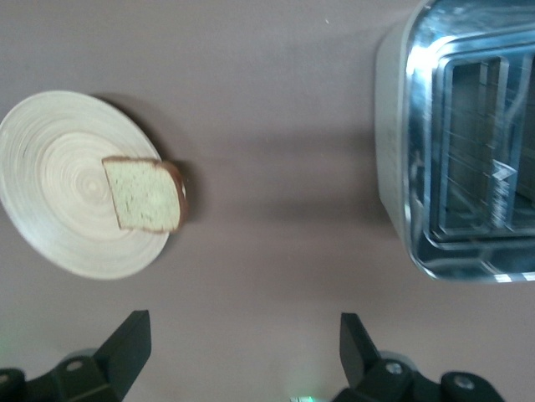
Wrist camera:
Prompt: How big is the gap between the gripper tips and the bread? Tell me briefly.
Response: About 34.6 cm.

